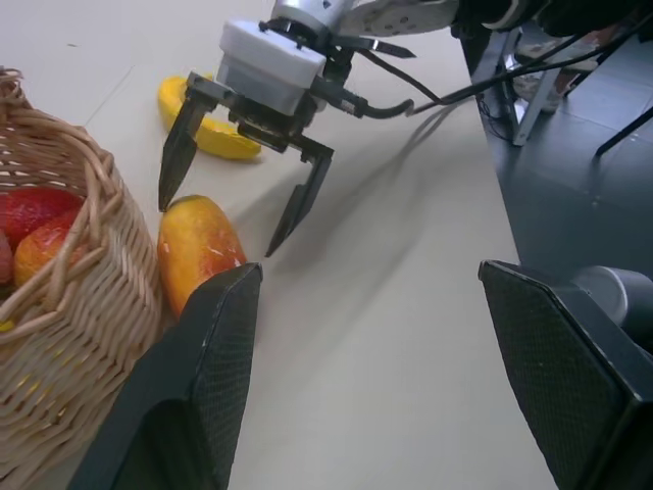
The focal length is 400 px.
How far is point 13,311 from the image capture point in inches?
5.24

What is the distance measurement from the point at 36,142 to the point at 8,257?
70 millimetres

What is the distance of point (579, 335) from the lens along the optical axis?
0.065 m

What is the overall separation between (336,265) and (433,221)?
0.089 m

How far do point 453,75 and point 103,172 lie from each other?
0.404 metres

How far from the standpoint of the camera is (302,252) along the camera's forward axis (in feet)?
0.961

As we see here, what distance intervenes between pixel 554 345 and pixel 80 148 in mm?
211

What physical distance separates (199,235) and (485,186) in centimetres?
23.8

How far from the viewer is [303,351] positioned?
24.3 cm

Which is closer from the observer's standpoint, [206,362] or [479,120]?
[206,362]

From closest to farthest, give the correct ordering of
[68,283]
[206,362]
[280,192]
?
1. [206,362]
2. [68,283]
3. [280,192]

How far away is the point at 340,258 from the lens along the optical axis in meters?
0.290

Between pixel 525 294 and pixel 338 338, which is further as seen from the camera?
pixel 338 338

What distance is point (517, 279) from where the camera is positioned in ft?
0.271

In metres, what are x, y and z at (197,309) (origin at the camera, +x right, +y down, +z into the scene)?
(-0.023, 0.011, 0.072)

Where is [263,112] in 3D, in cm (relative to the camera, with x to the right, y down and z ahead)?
(-3.5, -7.5, 22.4)

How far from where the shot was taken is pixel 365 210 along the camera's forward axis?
1.057ft

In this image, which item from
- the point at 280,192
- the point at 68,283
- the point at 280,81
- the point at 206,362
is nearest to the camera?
the point at 206,362

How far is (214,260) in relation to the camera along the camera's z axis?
0.236m

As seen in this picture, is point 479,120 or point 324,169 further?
point 479,120

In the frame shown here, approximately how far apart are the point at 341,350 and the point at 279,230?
3.37 inches

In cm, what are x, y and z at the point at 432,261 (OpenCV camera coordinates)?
(7.5, 1.1, 29.0)

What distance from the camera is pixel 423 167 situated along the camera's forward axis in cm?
35.6
